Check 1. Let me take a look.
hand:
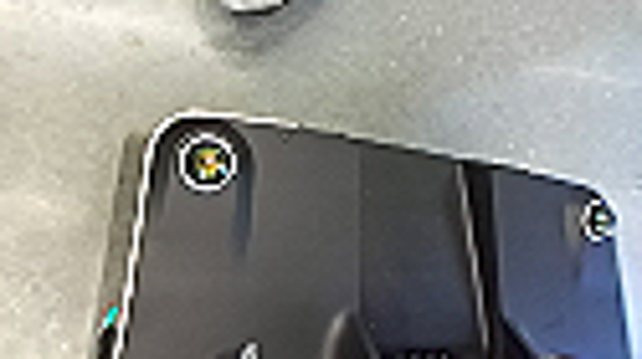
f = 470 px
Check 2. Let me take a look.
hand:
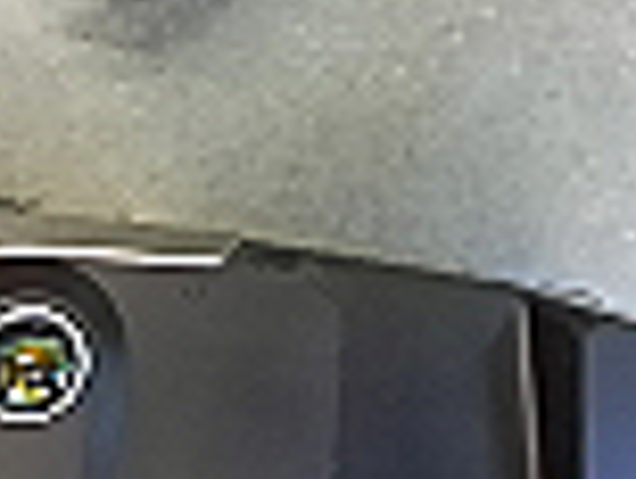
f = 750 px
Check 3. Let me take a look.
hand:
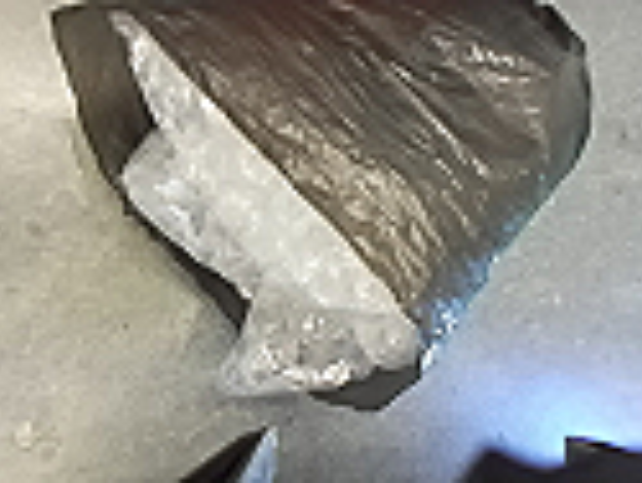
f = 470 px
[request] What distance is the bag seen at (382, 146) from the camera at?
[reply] 0.249 metres
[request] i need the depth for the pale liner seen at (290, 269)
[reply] 0.235 metres
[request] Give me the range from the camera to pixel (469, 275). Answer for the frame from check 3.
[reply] 0.254 metres
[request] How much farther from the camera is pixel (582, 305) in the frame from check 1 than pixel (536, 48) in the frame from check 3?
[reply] 0.326 metres
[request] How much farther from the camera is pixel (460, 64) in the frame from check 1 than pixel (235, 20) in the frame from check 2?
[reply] 0.286 metres
